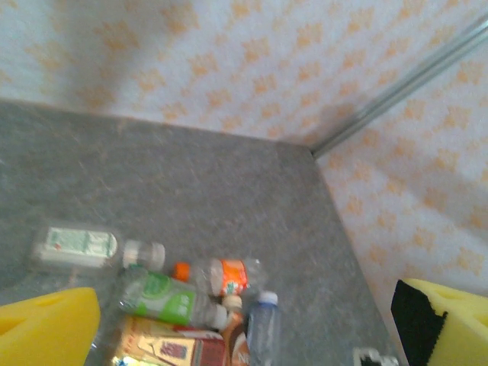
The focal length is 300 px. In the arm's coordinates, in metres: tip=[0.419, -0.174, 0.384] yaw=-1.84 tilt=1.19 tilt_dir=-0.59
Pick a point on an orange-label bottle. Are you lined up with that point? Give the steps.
Orange-label bottle: pixel (221, 276)
Spot straight below the gripper: below the image
Offset right in the image ≈ 0.187 m
Offset up in the image ≈ 0.128 m
Image right, in the arm's axes = (cos(yaw), sin(yaw)) = (cos(-1.84), sin(-1.84)) = (-0.266, -0.964)
Image up, in the arm's axes = (-sin(yaw), cos(yaw)) = (0.964, -0.266)
Move = offset right · image right + offset up · image up = 0.187 · (-0.266, -0.964) + 0.128 · (0.964, -0.266) = (0.074, -0.214) m
Goal = tip + move = (0.419, -0.174) + (0.074, -0.214) = (0.493, -0.388) m
Length of the move = √(0.074² + (-0.214)²) = 0.226 m
Lined up (within 0.02 m)? 0.226 ≥ 0.02, so no
